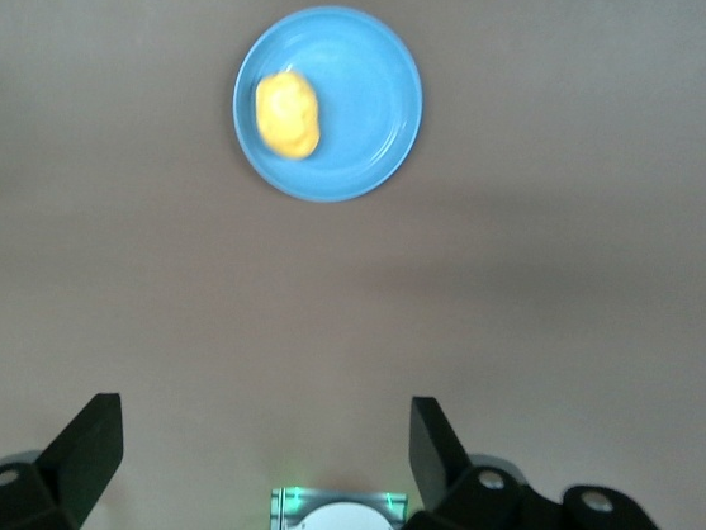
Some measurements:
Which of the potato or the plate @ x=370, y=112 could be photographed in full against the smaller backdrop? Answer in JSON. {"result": "the potato"}
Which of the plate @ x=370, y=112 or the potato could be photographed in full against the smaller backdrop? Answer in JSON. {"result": "the potato"}
